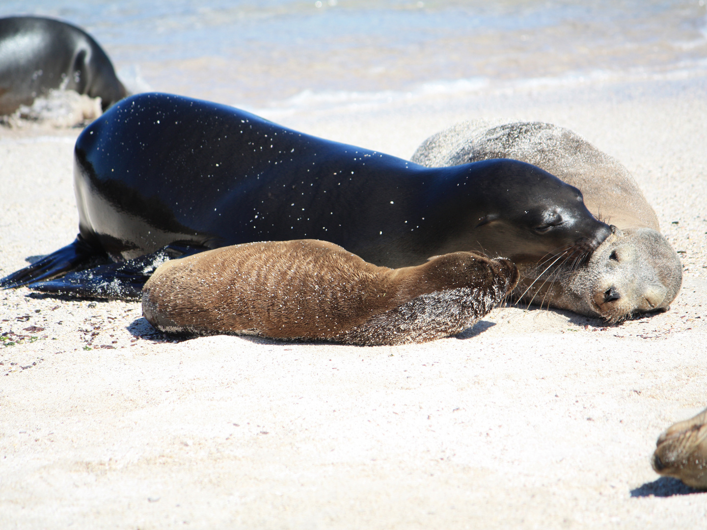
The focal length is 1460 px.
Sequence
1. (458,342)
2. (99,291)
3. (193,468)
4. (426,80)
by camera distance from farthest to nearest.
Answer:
(426,80) → (99,291) → (458,342) → (193,468)

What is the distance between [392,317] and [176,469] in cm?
226

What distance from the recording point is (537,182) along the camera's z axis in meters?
7.56

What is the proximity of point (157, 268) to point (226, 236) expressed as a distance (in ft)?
1.96

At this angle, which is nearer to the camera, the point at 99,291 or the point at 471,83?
the point at 99,291

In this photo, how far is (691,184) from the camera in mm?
12254

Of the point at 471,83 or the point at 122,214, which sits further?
the point at 471,83

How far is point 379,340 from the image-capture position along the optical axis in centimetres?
680

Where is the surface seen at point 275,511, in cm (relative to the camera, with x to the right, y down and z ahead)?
(-22, 68, 403)

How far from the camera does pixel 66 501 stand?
4.28m

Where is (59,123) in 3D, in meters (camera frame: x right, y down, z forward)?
(-3.91, -1.88, 19.44)

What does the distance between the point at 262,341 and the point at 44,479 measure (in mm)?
2497

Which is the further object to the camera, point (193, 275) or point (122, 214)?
point (122, 214)

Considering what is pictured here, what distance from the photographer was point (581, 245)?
7649 mm

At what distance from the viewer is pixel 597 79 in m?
23.1

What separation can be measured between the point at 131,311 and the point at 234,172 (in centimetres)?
104

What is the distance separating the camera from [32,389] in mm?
6050

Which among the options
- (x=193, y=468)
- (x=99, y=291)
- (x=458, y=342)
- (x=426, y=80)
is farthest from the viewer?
(x=426, y=80)

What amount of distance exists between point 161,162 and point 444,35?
21138mm

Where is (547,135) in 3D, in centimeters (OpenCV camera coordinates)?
(136, -91, 1028)

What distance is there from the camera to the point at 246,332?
6934 millimetres

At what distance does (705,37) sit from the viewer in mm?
28688

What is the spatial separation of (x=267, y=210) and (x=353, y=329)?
1.67 metres
